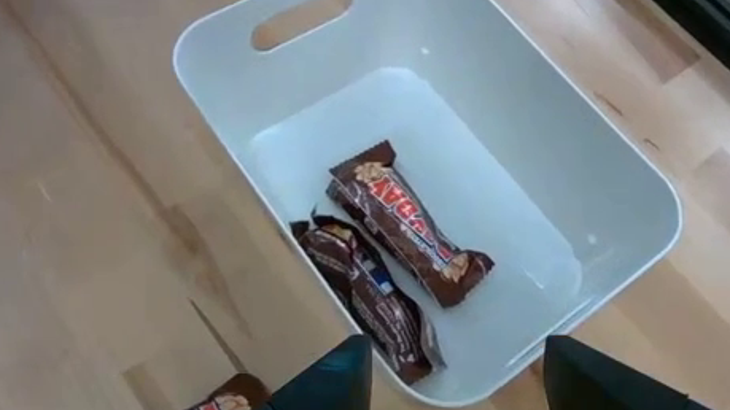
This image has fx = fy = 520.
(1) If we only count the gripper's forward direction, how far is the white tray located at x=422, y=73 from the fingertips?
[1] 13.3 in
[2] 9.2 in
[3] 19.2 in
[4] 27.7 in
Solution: [2] 9.2 in
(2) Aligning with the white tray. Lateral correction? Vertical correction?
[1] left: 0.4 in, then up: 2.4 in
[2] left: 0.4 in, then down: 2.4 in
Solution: [1] left: 0.4 in, then up: 2.4 in
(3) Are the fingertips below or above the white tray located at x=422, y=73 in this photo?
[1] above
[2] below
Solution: [2] below
